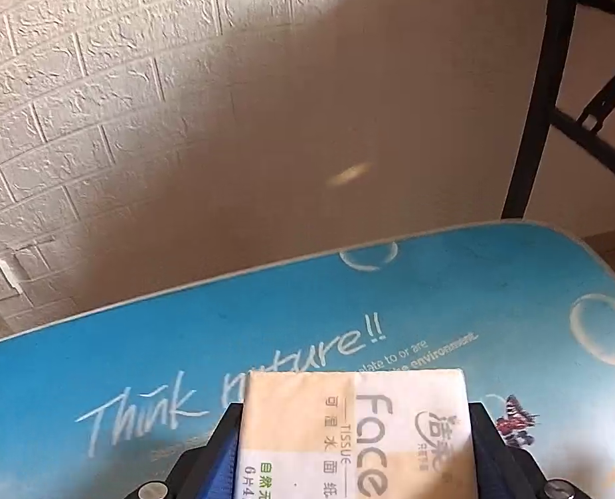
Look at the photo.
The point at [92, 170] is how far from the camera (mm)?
577 millimetres
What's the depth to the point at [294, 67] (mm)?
556 millimetres
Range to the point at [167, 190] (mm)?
637 millimetres
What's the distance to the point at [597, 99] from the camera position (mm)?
438 millimetres
